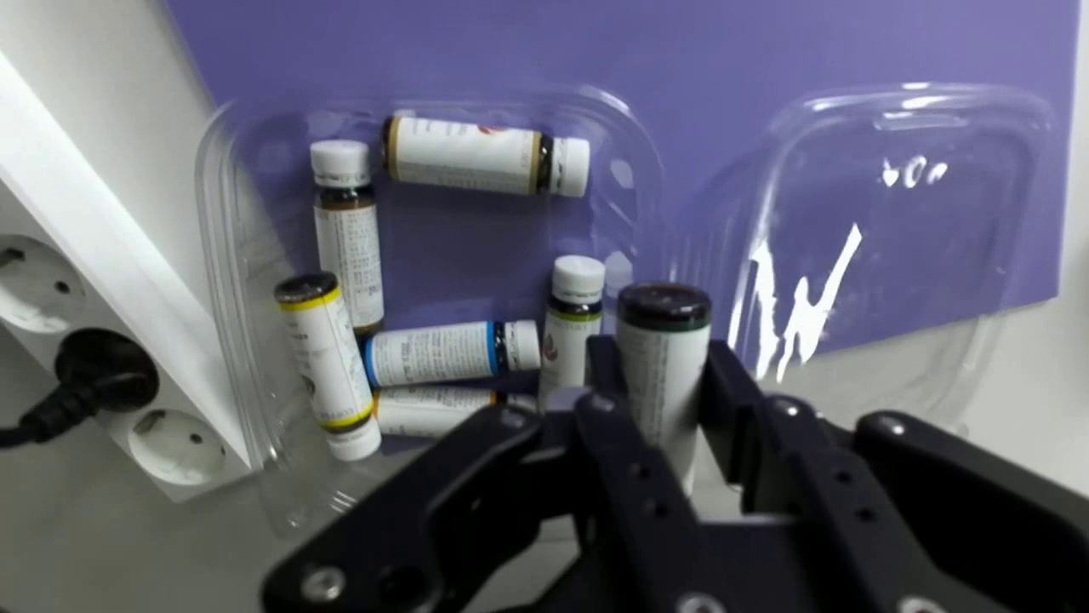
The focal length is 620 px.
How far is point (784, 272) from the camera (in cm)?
27.8
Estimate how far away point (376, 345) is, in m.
0.269
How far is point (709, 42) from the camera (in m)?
0.236
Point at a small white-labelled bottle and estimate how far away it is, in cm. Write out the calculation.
Location: (478, 350)
Endpoints: (448, 325), (454, 379)
Size in pixels = √((454 − 448)² + (379 − 325)²) = 54 px
True size ≈ 2.4 cm
Distance = focal length × true size / size in pixels = 620 × 2.4 / 54 = 27.6 cm
